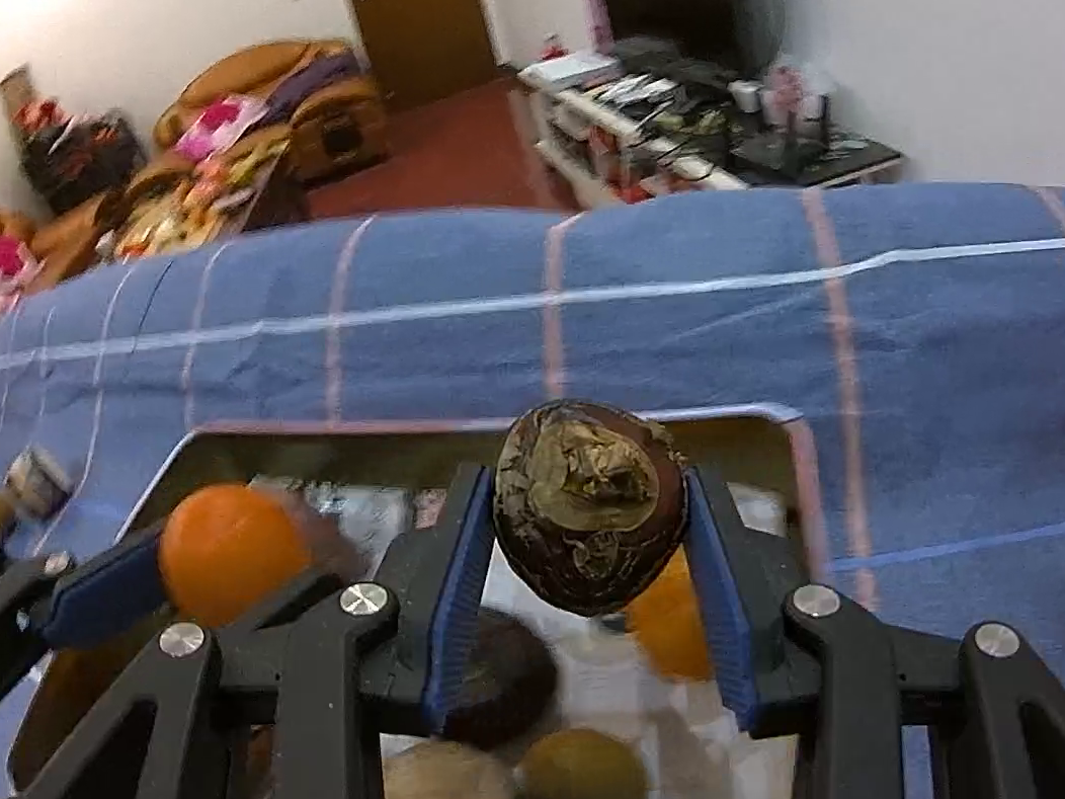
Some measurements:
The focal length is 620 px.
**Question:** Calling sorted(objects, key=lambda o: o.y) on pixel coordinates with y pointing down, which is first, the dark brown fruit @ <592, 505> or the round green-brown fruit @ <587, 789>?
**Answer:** The dark brown fruit.

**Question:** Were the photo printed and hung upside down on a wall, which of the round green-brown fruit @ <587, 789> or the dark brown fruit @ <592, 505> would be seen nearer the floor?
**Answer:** The dark brown fruit.

